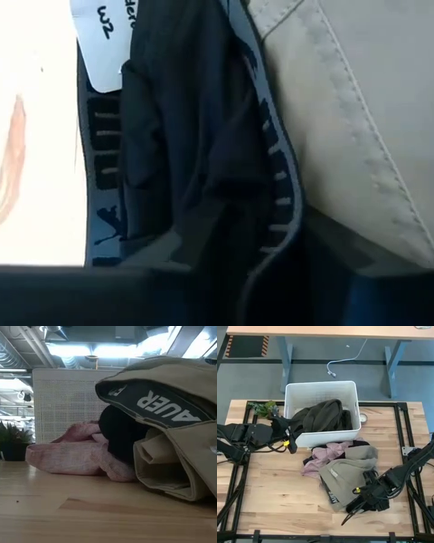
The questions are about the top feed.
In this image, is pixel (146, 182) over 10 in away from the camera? No.
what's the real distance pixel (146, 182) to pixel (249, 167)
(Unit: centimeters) Somewhere around 4.9 cm.
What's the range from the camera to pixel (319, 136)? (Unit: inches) Somewhere near 3.4 in.
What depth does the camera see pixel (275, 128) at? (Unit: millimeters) It's 91 mm away.
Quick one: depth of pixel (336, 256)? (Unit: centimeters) It's 6.3 cm away.
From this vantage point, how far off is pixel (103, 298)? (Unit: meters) Approximately 0.036 m.
